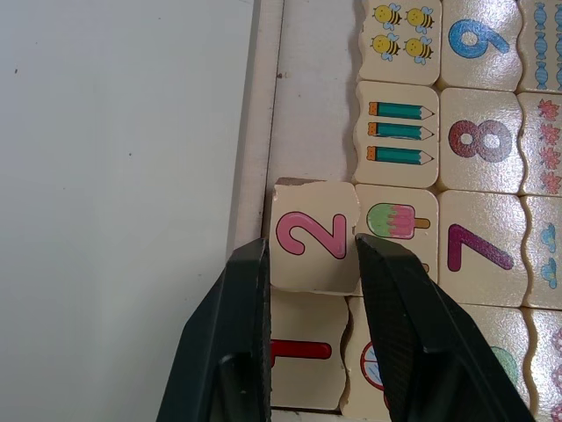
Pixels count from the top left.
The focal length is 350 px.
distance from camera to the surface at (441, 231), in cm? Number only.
11.0
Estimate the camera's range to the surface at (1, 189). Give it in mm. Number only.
113
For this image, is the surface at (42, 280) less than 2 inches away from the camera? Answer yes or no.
no
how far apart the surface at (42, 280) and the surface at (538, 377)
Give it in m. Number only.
0.156
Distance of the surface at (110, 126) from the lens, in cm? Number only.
11.7
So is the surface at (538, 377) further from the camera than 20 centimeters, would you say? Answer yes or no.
no
